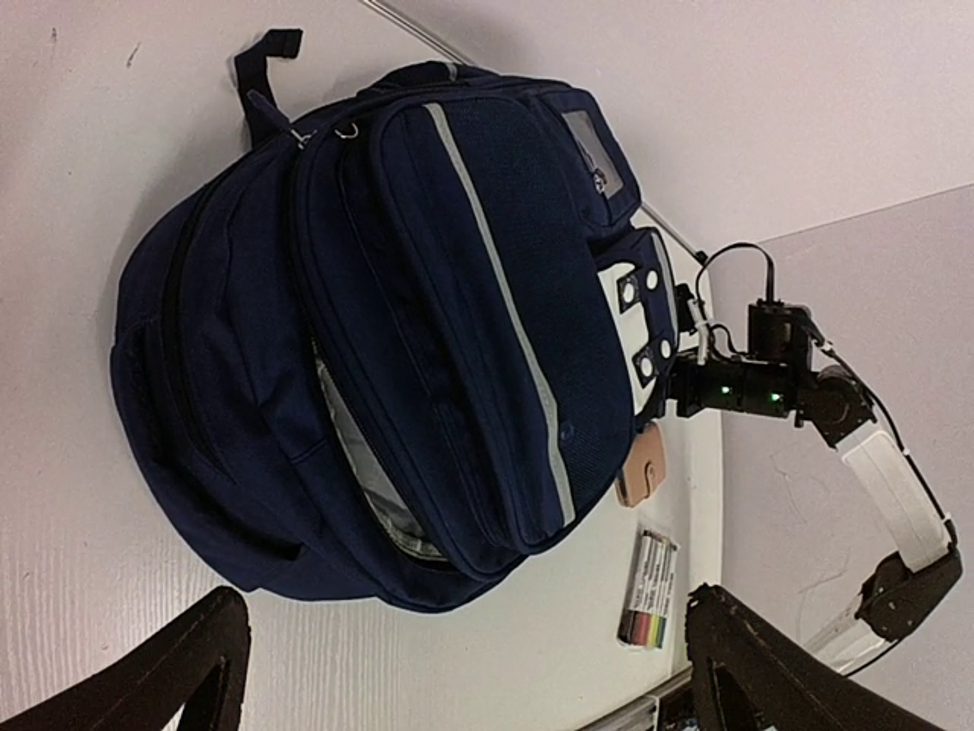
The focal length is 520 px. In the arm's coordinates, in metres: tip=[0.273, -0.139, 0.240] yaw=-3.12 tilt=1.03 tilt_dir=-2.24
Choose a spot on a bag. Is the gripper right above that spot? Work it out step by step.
Bag: pixel (393, 351)
Spot straight below the gripper: (206, 539)
Offset right in the image ≈ 0.042 m
Offset up in the image ≈ 0.081 m
Image right, in the arm's axes = (cos(yaw), sin(yaw)) = (cos(-3.12), sin(-3.12)) = (-1.000, -0.022)
Image up, in the arm's axes = (-sin(yaw), cos(yaw)) = (0.022, -1.000)
Move = offset right · image right + offset up · image up = 0.042 · (-1.000, -0.022) + 0.081 · (0.022, -1.000) = (-0.040, -0.082) m
Goal = tip + move = (0.273, -0.139) + (-0.040, -0.082) = (0.233, -0.221) m
Length of the move = √((-0.040)² + (-0.082)²) = 0.091 m
Lined up (within 0.02 m)? 0.091 ≥ 0.02, so no
